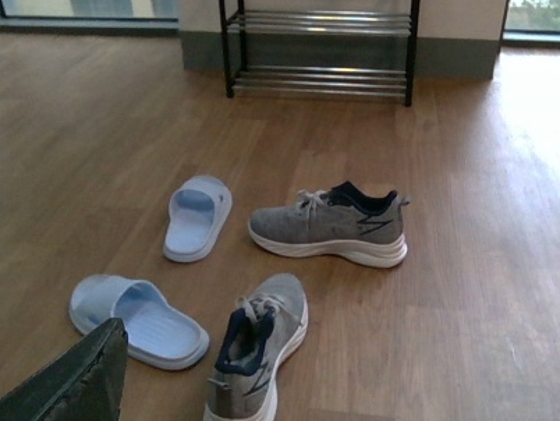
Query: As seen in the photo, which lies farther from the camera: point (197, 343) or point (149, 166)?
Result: point (149, 166)
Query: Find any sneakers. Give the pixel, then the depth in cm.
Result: (330, 223), 88 centimetres
